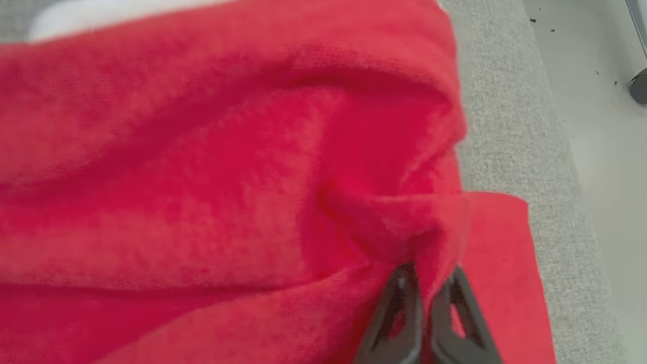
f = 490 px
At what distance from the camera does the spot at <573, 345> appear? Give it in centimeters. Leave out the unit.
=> 18.9
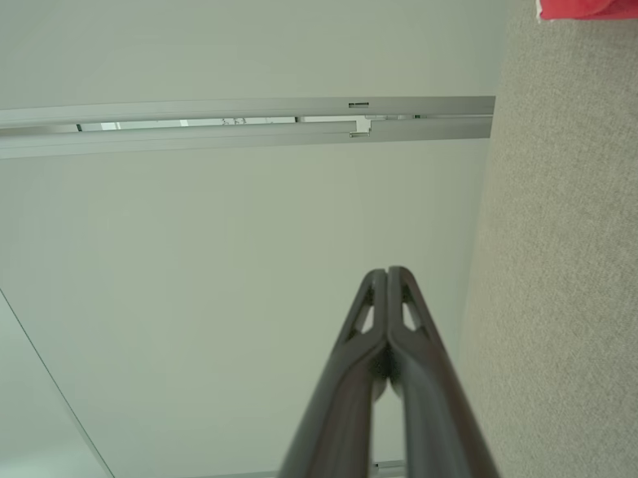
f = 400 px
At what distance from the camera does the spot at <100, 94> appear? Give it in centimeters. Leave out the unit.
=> 66.5
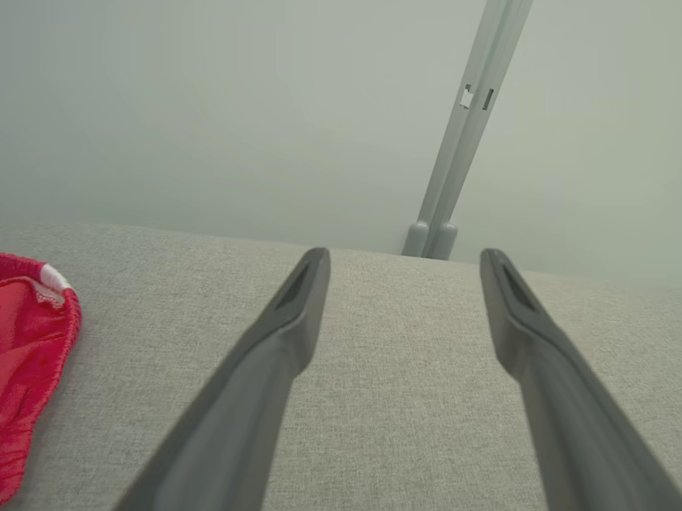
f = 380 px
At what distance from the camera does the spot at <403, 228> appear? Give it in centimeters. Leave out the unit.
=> 68.5
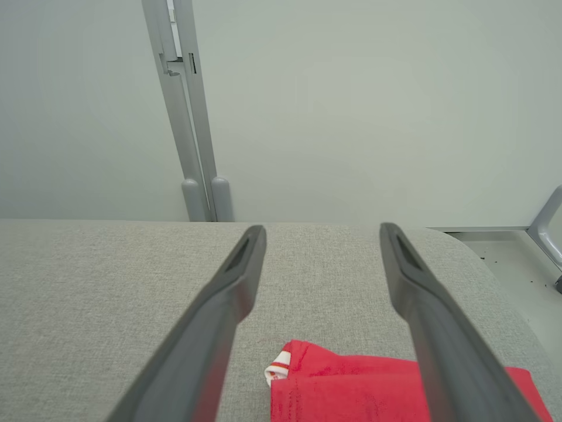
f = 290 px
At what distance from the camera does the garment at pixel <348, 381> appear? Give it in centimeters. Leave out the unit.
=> 19.8
